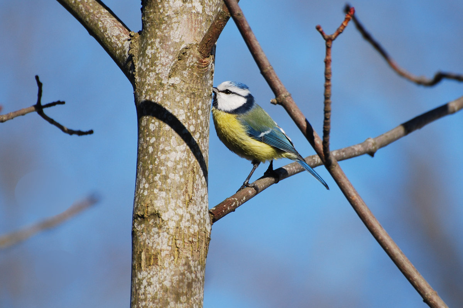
Can u tell how long the blue tit bird at (250, 129) is
No need to be exact. Don't use digits.
One hundred thirteen millimetres
